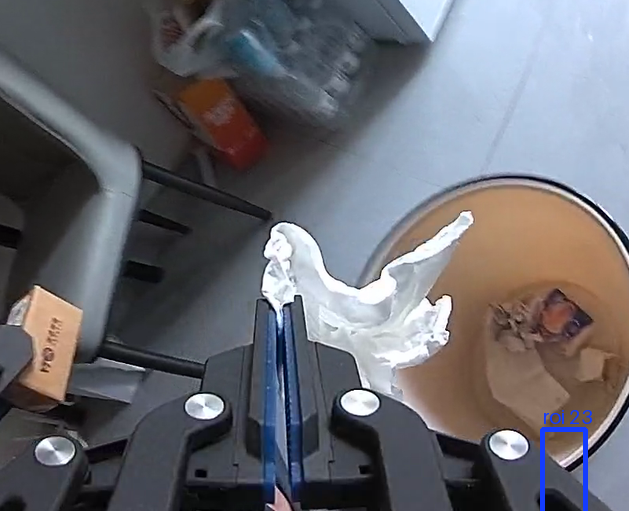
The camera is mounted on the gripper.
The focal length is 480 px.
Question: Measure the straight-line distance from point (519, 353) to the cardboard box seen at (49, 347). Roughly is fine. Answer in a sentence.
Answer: The straight-line distance between point (519, 353) and the cardboard box seen at (49, 347) is 19 inches.

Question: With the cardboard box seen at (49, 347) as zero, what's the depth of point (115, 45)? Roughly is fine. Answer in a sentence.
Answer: From the viewpoint, point (115, 45) is farther than the cardboard box seen at (49, 347) by approximately 34 inches.

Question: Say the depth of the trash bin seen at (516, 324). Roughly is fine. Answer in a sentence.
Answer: Measured from the camera, the trash bin seen at (516, 324) is 20 inches away.

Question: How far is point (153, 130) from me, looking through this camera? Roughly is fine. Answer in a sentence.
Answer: Point (153, 130) has a depth from the camera of 48 inches.

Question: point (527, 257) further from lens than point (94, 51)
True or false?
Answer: false

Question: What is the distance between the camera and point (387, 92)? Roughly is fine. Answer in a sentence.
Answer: The distance between the lens and point (387, 92) is 40 inches.

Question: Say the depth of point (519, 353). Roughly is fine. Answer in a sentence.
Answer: The depth of point (519, 353) is 20 inches.

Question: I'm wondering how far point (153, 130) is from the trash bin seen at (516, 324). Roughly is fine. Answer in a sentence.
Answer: The real-world distance between the trash bin seen at (516, 324) and point (153, 130) is approximately 41 inches.

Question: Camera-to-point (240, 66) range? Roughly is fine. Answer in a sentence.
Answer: Relative to the camera, point (240, 66) sits at a depth of 37 inches.

